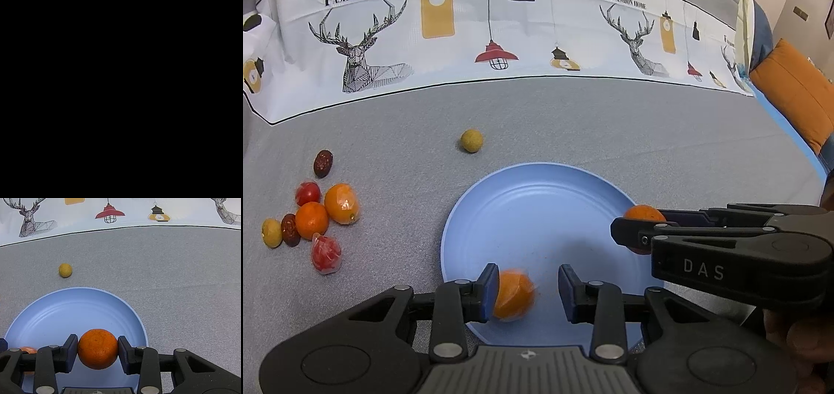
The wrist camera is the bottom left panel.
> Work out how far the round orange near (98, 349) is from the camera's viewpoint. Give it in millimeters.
126 millimeters
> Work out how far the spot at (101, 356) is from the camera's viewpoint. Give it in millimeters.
124 millimeters
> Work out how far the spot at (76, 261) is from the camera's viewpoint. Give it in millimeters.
361 millimeters
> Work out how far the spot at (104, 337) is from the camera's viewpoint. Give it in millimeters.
134 millimeters
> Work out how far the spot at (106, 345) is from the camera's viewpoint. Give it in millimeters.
129 millimeters
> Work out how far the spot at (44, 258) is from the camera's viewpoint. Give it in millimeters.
377 millimeters
